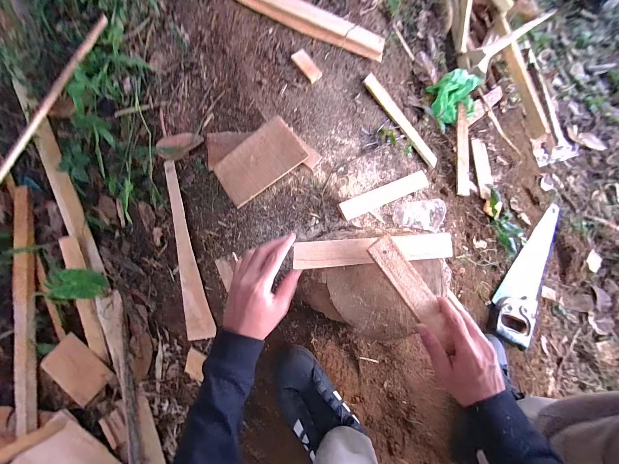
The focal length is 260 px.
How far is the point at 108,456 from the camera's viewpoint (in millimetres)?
602

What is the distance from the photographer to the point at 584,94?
1.187 m

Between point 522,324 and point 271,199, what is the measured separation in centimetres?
70.8

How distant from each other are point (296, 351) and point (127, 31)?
0.761 metres

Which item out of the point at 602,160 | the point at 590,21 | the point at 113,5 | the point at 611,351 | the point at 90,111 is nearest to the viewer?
the point at 113,5

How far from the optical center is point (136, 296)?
61.9 cm

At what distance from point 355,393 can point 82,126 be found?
855mm

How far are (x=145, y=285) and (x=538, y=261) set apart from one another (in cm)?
106.0

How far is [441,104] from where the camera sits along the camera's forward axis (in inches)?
30.25

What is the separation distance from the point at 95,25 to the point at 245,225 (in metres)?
0.526

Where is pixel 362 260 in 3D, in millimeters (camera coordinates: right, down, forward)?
(78, 42, 387)

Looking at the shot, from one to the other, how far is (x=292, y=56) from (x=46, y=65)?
57.5 cm

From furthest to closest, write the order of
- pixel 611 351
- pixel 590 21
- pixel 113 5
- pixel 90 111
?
pixel 590 21, pixel 611 351, pixel 90 111, pixel 113 5

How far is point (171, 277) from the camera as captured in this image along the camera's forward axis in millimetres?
597

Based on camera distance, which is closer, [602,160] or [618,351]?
[618,351]

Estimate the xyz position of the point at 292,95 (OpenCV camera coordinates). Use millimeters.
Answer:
(-39, -311, 601)

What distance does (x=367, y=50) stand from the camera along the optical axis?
2.090 feet

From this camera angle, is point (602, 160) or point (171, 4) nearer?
point (171, 4)

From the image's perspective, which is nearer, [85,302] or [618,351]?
[85,302]

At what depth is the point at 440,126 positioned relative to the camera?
0.717 metres

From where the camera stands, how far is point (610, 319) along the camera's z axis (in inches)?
32.12

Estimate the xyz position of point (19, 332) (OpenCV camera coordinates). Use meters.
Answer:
(-0.721, 0.249, 0.656)

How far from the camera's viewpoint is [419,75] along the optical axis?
819 millimetres
